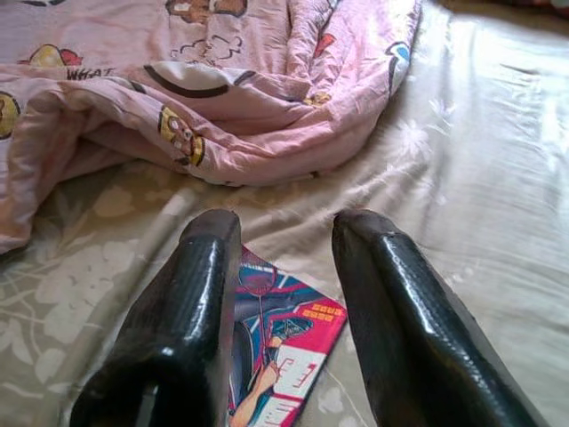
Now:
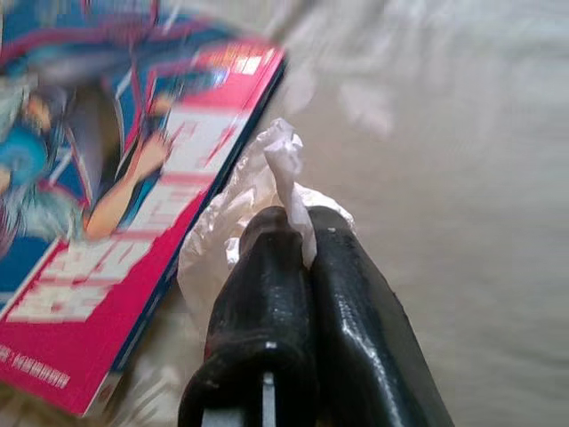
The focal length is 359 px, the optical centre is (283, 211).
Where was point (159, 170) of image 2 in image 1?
[271, 389]
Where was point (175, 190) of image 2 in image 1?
[280, 405]
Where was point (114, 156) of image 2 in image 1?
[248, 375]
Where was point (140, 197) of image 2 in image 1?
[259, 408]
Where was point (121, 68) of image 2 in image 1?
[254, 313]
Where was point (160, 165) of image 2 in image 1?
[272, 386]
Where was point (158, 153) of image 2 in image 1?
[271, 377]
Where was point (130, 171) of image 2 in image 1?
[256, 387]
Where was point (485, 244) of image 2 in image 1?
out of view
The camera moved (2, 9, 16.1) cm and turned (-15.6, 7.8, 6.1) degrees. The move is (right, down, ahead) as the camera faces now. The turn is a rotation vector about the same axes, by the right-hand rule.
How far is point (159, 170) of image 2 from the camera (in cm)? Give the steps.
In image 1: (271, 389)
Lens distortion: small
With the camera's turn undone = (271, 389) rotated by (15.6, -7.8, -6.1) degrees = (237, 283)
Parallax in y = 283 − 170 = 113 px
Pixels from centre = 283 − 211 = 72 px
Depth = (focal length × move down − pixels from centre × move ahead) / parallax = (359 × 9 − 72 × 16.1) / 113 = (3231 − 1159.2) / 113 = 2071.8 / 113 = 18.3 cm
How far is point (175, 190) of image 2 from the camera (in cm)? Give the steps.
In image 1: (280, 405)
Lens distortion: small
With the camera's turn undone = (280, 405) rotated by (15.6, -7.8, -6.1) degrees = (247, 295)
Parallax in y = 295 − 190 = 105 px
Pixels from centre = 295 − 211 = 84 px
Depth = (focal length × move down − pixels from centre × move ahead) / parallax = (359 × 9 − 84 × 16.1) / 105 = (3231 − 1352.4) / 105 = 1878.6 / 105 = 17.9 cm
